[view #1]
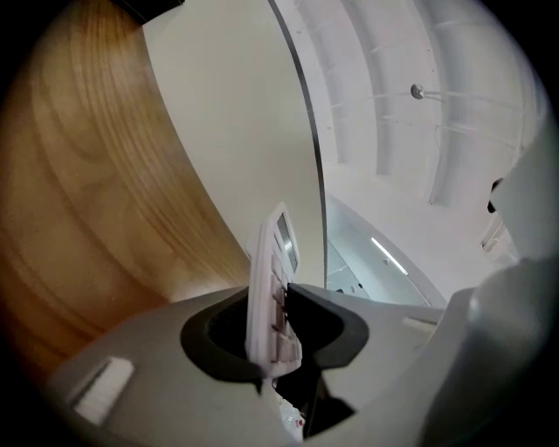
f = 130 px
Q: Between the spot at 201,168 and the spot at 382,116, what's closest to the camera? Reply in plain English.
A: The spot at 201,168, by the look of it.
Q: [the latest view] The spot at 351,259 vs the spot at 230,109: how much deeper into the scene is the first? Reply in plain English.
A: Looks like 3.081m.
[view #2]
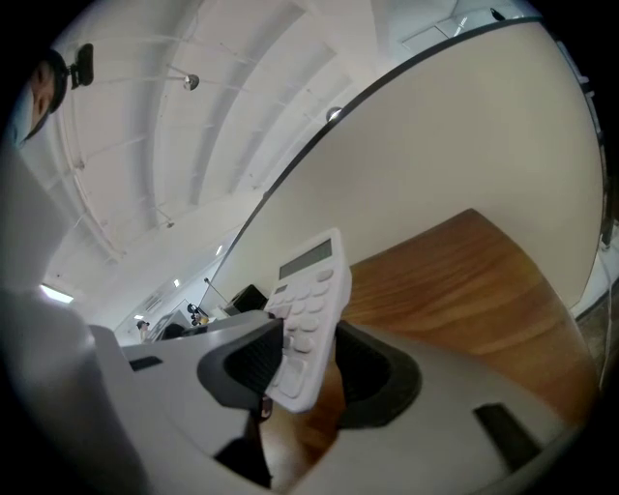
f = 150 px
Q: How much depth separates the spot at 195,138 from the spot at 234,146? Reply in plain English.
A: The spot at 234,146 is 0.817m farther back.
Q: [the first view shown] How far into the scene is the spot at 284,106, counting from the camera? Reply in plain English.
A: About 0.199m from the camera.
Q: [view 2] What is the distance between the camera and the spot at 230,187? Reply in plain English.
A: 4.135m from the camera.
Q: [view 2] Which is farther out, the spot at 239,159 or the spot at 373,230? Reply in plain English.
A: That's the spot at 239,159.
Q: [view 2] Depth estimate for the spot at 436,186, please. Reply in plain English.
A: It's 0.189m away.
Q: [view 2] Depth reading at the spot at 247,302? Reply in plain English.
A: 0.543m from the camera.
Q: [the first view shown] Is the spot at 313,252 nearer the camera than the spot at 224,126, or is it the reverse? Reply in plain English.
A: The spot at 224,126 is closer to the camera.
